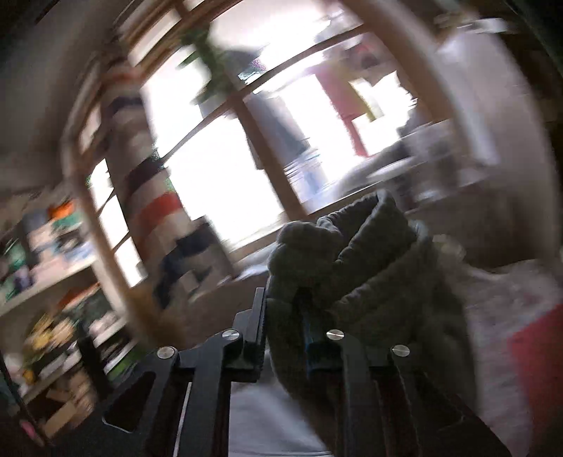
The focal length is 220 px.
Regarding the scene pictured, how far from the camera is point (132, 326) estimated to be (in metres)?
1.059

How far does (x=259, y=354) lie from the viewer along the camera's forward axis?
73 mm

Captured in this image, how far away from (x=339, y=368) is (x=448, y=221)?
49.4 cm

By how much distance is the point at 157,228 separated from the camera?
476 millimetres

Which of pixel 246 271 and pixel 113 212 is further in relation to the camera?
pixel 113 212

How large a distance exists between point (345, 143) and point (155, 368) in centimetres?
105.8

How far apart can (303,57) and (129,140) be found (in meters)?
0.603

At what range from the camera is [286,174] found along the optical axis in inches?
25.24

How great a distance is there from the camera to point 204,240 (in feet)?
1.956

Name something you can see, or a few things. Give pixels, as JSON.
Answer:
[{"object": "pants", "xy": [338, 253]}]

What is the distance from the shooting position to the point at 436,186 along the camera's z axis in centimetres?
39.8

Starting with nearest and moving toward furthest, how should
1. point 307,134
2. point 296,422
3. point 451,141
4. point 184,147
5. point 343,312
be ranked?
point 343,312
point 296,422
point 451,141
point 184,147
point 307,134

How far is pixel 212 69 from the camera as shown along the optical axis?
0.546m

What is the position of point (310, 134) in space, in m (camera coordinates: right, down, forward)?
(0.141, -0.501, 0.963)

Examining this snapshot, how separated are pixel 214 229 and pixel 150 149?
1.053 feet

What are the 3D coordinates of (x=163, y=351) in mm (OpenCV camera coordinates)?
(-46, 44, 66)

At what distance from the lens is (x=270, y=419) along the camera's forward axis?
0.240 meters

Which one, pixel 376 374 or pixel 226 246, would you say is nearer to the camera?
pixel 376 374
